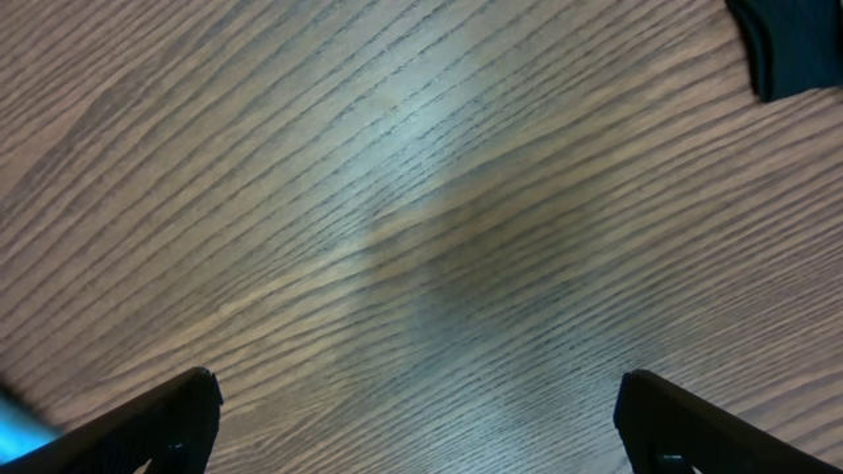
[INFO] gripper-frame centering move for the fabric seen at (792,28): 15 centimetres to the right and 8 centimetres up
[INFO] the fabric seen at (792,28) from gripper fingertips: 21 centimetres
